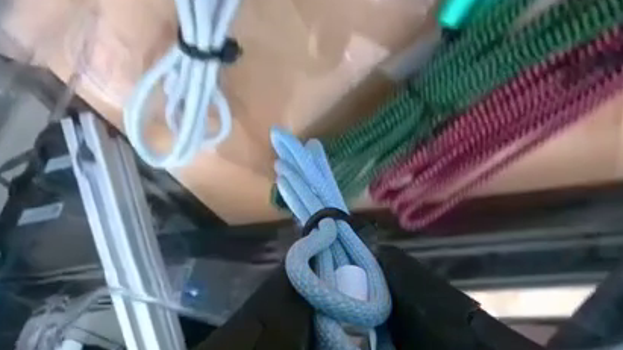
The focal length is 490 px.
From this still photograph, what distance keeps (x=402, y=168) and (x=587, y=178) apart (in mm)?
92

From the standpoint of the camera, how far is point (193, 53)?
14.0 centimetres

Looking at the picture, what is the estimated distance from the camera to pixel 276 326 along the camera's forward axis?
0.222ft

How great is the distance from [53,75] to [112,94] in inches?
0.91

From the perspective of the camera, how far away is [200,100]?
16.0 centimetres

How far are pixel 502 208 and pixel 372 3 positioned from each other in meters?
0.129

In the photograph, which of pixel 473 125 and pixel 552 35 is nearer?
pixel 552 35

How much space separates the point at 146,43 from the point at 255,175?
0.291 feet

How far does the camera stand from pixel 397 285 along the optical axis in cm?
8.6

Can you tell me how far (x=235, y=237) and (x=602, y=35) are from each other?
20.7 centimetres

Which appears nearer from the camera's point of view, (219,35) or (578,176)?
(219,35)

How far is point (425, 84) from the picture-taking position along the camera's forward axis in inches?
6.08

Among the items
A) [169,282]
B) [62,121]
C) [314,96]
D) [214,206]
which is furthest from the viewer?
[214,206]

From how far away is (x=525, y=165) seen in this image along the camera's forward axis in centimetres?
21.4

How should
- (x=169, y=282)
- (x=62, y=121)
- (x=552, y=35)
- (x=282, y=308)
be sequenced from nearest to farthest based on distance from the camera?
(x=282, y=308), (x=552, y=35), (x=62, y=121), (x=169, y=282)

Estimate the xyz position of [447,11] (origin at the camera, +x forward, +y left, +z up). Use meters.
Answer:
(0.134, -0.037, 0.044)

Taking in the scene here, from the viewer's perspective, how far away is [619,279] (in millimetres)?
215

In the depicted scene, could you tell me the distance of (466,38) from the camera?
137mm

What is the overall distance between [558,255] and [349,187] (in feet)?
0.392

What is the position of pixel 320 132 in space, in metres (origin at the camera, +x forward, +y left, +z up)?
(0.208, -0.004, 0.018)

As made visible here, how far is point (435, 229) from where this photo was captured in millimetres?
244

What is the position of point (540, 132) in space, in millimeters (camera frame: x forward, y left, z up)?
(156, -72, 13)

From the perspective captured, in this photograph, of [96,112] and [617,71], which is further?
[96,112]
